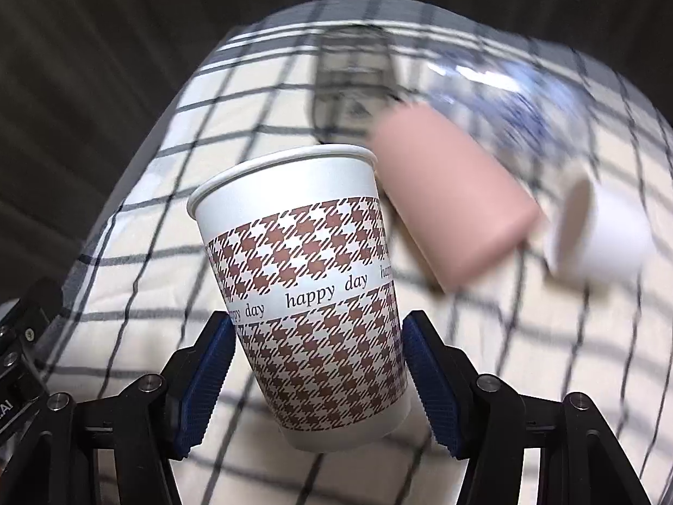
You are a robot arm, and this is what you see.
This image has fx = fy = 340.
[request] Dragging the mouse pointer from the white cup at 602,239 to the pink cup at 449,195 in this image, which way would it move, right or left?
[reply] left
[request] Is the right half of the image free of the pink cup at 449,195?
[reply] no
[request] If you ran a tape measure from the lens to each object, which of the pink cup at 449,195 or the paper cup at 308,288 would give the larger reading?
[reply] the pink cup
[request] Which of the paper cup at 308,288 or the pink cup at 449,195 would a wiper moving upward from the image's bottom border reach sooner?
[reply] the paper cup
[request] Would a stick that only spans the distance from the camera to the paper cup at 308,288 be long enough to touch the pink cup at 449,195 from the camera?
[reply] no
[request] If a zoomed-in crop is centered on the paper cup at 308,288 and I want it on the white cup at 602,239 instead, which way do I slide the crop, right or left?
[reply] right
